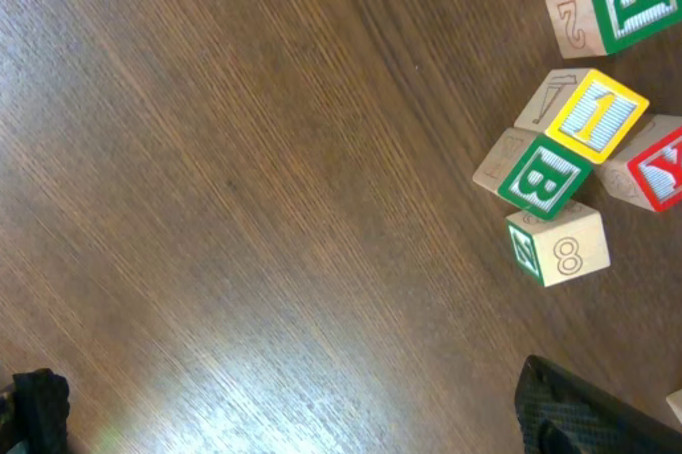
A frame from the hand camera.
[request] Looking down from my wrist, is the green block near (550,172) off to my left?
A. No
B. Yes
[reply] A. No
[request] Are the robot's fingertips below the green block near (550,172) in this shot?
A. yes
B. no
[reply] A. yes
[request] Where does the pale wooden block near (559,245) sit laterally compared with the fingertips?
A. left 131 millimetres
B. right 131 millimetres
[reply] B. right 131 millimetres
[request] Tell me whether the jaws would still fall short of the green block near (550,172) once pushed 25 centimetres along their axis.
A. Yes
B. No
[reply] B. No
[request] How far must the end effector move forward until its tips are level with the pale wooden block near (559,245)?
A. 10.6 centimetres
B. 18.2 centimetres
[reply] A. 10.6 centimetres
